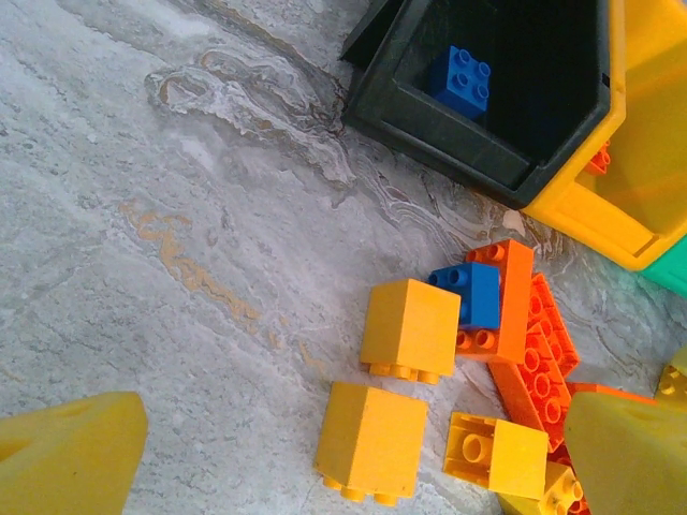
- What displacement of the small blue plastic brick at (458, 79), in camera-frame left/right, up/down and forward/back, would make it coincide with the black bin at (544, 47)? Answer in cm. Count right and down and forward as positive. Format: JSON
- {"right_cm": 5.6, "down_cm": -2.6, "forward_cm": 1.4}
- Is the Euclidean distance from the gripper fingertips to the yellow-orange lego at (373, 428) at most 3 cm? Format: JSON
- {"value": false}
